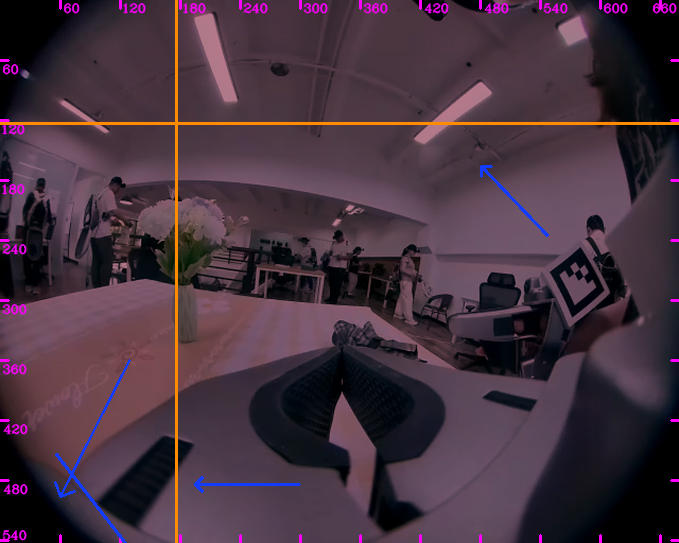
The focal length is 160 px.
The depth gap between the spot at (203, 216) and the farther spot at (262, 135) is 2.22 m.
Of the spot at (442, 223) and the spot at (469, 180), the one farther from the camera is the spot at (442, 223).
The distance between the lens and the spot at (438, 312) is 3.08 m.
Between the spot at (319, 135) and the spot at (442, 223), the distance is 3.26 m.
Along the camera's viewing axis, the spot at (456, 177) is 2.79 m out.
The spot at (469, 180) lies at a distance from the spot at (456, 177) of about 0.38 m.
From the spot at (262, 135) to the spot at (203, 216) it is 3.67 m.
